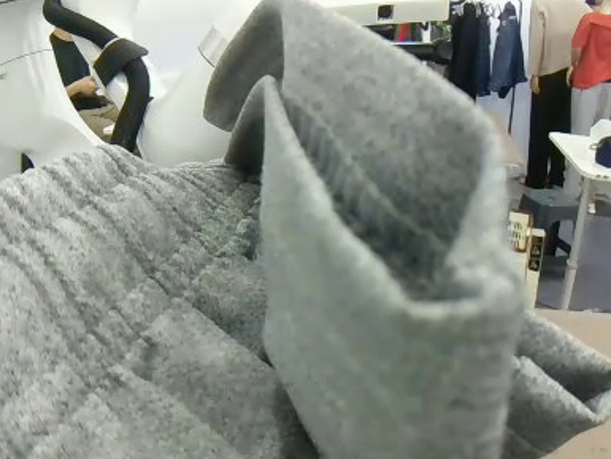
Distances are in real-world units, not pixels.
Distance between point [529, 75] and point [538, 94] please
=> 0.5 feet.
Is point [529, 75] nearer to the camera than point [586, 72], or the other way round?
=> Point [586, 72].
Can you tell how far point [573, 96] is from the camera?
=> 11.6 feet.
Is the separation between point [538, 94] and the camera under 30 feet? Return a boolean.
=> True
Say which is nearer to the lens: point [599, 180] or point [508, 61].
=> Point [599, 180].
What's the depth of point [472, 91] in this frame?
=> 12.9 feet.
